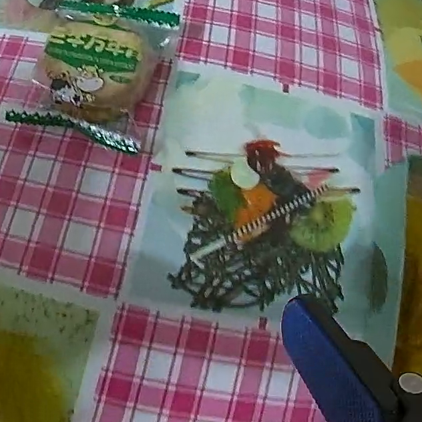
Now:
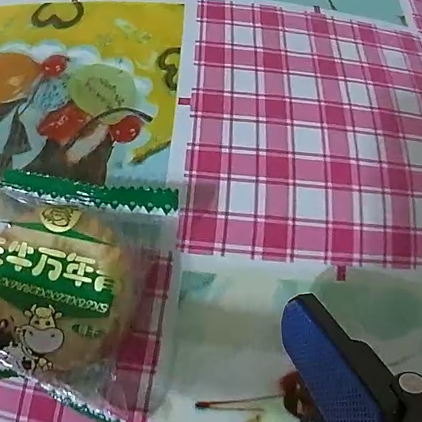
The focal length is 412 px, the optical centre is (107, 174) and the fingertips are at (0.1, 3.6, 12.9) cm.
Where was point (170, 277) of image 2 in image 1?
[170, 73]
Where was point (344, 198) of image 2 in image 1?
[289, 46]
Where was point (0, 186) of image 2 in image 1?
[58, 10]
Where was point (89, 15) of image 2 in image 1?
out of view
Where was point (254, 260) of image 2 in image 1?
[226, 69]
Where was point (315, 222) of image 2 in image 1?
[268, 56]
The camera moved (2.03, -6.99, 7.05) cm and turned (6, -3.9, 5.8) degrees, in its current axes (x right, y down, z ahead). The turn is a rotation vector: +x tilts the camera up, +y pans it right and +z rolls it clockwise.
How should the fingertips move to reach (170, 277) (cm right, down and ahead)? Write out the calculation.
Same point in image 1: (170, 73)
Lens distortion: small
Without the rotation = (170, 73) rotated by (-6, 3.9, -5.8) degrees = (189, 110)
Parallax in y = 110 - 277 = -167 px
Pixels from centre = 110 - 174 = -64 px
Depth = (focal length × move down - pixels from centre × move ahead) / parallax = (412 × (-6.99) - (-64) × 7.05) / (-167) = (-2879.88 - (-451.2)) / (-167) = -2428.68 / (-167) = 14.5 cm
Right of the camera ≈ 2.3 cm
Down from the camera ≈ 3.8 cm
From the fingertips = (right, down, depth) - fingertips = (2.3, 3.8, 14.5) - (0.1, 3.6, 12.9) = (2.2, 0.2, 1.6) cm
If I closed now, would that point be between the fingertips? no
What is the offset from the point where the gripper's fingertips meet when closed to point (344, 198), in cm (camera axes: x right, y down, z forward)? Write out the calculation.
Same point in image 1: (289, 46)
Lens distortion: too large to triangulate
Depth by eye ≈ 13.7 cm
Right of the camera ≈ 9.0 cm
Down from the camera ≈ 0.9 cm
From the fingertips = (right, down, depth) - fingertips = (9.0, 0.9, 13.7) - (0.1, 3.6, 12.9) = (8.9, -2.7, 0.8) cm
If I closed now, would that point be between the fingertips? no
